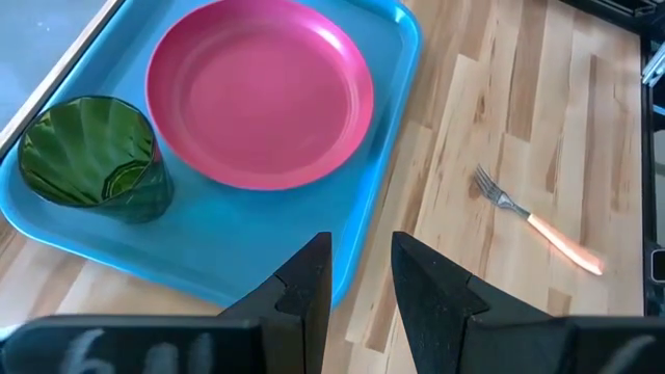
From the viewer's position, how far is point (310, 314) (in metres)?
0.062

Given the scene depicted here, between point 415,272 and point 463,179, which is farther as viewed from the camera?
point 463,179

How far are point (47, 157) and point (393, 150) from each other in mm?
343

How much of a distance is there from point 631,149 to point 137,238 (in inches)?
27.17

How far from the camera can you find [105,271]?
0.325m

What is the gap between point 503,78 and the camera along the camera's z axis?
506mm

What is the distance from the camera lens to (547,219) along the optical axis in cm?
44.3

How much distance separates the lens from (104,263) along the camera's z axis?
0.307 metres

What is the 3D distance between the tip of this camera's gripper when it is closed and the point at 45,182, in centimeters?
26.4

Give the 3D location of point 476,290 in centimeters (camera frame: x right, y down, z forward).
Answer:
(2.9, 2.0, 6.8)

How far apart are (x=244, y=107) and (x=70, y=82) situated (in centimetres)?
17.8

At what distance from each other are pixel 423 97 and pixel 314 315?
0.444m

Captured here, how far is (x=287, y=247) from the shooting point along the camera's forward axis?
36.3cm

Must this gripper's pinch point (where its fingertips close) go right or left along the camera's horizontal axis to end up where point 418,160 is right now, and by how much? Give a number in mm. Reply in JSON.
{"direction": "right", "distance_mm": 97}

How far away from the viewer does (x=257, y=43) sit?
42.2 cm

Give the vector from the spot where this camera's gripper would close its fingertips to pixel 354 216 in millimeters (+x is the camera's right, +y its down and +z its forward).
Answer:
(13, 11, 273)

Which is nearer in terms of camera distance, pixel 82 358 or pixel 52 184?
pixel 82 358

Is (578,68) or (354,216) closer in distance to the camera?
(354,216)

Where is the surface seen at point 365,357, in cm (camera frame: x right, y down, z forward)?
(3.2, 17.5, 34.8)

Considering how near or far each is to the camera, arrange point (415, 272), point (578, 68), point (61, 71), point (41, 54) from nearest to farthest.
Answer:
point (415, 272) < point (61, 71) < point (578, 68) < point (41, 54)

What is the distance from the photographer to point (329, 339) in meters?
0.346

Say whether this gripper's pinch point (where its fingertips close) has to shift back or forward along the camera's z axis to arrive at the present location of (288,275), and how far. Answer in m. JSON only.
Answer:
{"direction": "back", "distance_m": 0.036}

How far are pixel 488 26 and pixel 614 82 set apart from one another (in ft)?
0.773

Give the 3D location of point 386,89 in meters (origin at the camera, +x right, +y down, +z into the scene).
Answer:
(0.069, -0.134, 0.452)

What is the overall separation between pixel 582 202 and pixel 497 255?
0.166 m

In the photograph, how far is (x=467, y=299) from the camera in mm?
64

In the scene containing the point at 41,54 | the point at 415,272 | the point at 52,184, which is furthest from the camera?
the point at 41,54
